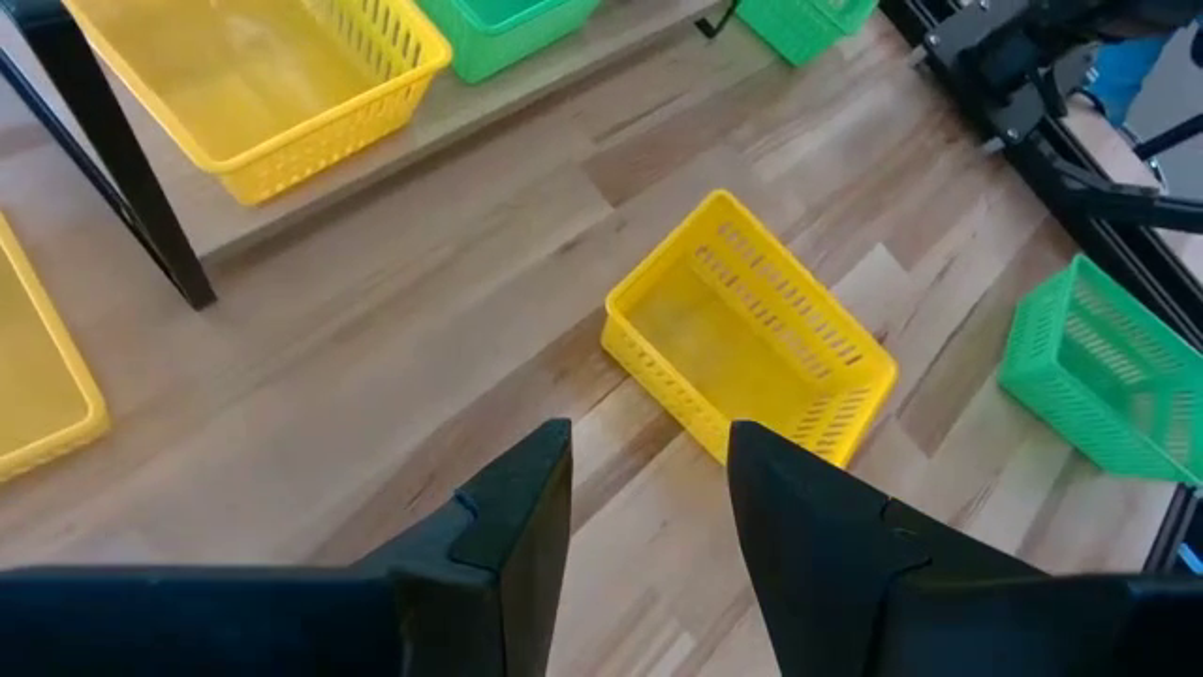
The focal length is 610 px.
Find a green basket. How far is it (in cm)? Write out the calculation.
Location: (1100, 367)
Edge pixels: (1067, 441), (1165, 325)
Apparent size = √((1165 - 1067)² + (441 - 325)²) = 152 px
Physical size ≈ 12.2 cm
Depth = focal length · physical size / apparent size = 610 · 12.2 / 152 = 49.0 cm
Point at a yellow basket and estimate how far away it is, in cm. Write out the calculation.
Location: (737, 339)
Edge pixels: (683, 423), (820, 286)
Apparent size = √((820 - 683)² + (423 - 286)²) = 194 px
Physical size ≈ 11.6 cm
Depth = focal length · physical size / apparent size = 610 · 11.6 / 194 = 36.5 cm
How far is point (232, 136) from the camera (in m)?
0.288
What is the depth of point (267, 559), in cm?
27.5
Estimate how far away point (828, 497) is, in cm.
7.5
